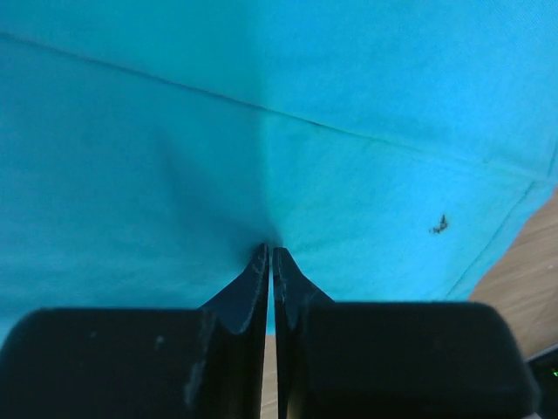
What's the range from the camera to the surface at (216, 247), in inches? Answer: Approximately 5.5 inches.
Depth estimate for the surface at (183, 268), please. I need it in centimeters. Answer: Approximately 13.8 centimeters.
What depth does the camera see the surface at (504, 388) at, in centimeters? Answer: Approximately 3.0 centimeters.
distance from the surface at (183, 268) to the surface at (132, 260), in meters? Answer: Approximately 0.020 meters.
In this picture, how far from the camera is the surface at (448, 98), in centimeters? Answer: Approximately 14.3 centimeters.
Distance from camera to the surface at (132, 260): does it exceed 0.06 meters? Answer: Yep.
